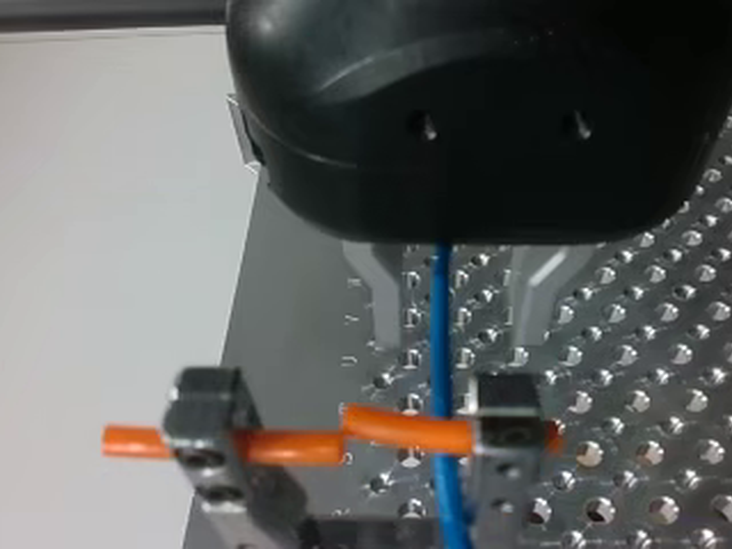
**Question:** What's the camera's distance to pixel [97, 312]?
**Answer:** About 0.299 m.

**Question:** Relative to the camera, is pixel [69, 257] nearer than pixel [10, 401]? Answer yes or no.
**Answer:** No.

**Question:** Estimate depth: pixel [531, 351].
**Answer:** About 0.258 m.

